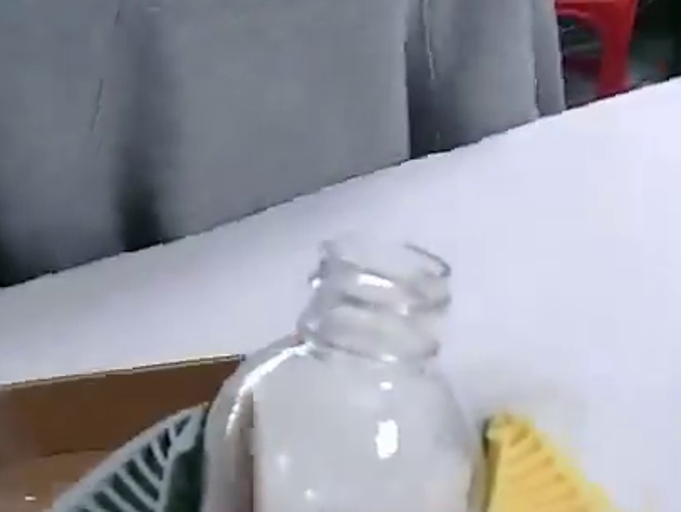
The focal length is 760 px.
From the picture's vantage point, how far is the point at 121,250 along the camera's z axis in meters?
0.573

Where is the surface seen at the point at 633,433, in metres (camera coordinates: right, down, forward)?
(0.150, 0.092, 0.399)

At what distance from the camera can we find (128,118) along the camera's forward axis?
0.535 meters

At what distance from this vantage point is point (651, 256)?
482 mm

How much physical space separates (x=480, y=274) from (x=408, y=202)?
3.67 inches

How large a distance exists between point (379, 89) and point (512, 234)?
0.163 m

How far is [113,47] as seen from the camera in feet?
1.643

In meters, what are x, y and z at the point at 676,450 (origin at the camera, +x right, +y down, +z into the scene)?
(0.168, 0.097, 0.389)

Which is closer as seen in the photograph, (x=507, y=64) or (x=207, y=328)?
(x=207, y=328)

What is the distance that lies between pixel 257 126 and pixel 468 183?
162 mm

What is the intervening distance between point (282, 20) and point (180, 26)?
71 millimetres

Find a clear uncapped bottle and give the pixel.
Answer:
(336, 487)

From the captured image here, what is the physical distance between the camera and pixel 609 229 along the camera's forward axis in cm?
50.5

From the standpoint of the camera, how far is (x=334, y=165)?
0.611 m

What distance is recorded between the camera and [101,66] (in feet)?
1.661

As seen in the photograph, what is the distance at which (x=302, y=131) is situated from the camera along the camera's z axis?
0.583 metres
